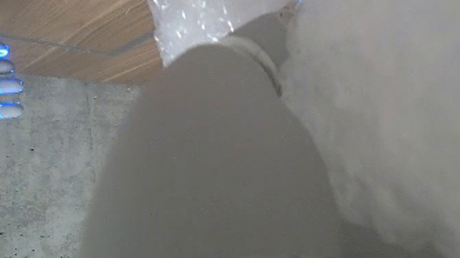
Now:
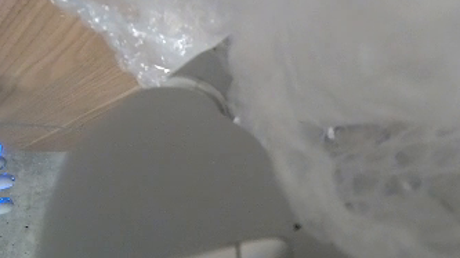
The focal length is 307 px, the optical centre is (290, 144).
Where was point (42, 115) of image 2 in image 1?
[36, 26]
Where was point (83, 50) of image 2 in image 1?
out of view
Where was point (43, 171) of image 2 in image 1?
[45, 96]
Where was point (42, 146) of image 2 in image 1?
[41, 69]
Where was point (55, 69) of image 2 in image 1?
out of view
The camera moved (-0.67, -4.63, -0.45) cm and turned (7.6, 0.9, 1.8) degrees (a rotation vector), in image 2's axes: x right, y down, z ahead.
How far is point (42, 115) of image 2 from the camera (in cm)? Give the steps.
In image 1: (36, 26)
Lens distortion: small, but non-square pixels can throw off triangulation
Estimated depth ≈ 46.7 cm
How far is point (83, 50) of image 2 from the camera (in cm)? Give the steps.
In image 1: out of view, so can't triangulate
Estimated depth ≈ 30.2 cm
